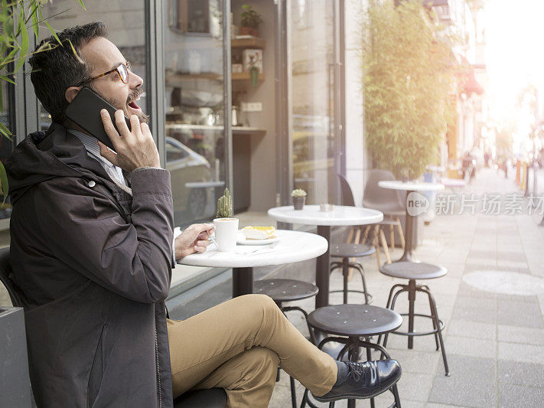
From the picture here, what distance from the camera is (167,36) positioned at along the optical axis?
15.3 ft

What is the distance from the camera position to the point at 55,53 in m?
1.65

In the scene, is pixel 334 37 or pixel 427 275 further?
pixel 334 37

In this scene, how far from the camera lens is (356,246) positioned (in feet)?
15.1

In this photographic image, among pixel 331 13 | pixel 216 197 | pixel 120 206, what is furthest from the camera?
pixel 331 13

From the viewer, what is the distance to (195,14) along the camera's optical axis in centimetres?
510

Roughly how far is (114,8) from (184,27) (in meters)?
1.92

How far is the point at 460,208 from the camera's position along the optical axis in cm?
1261

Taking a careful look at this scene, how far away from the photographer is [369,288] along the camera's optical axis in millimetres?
5492

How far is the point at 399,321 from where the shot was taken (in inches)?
93.9

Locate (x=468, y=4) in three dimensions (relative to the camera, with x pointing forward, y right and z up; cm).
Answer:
(979, 342, 347)

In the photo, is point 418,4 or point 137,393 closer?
point 137,393

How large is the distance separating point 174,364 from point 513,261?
5.91 metres

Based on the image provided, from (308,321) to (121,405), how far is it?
44.9 inches

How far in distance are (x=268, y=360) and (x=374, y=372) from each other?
1.65ft

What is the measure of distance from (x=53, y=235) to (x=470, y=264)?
5.93 meters

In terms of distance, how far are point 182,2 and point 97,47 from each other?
11.1ft

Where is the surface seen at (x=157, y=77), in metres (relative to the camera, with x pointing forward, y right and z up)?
(3.43, -0.70, 0.77)

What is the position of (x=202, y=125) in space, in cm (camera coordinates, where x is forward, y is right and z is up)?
(547, -68, 76)

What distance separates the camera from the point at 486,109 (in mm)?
56011

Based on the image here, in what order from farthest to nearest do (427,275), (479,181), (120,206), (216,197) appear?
(479,181) → (216,197) → (427,275) → (120,206)

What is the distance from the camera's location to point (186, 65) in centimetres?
556

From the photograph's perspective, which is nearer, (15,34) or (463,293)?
(15,34)
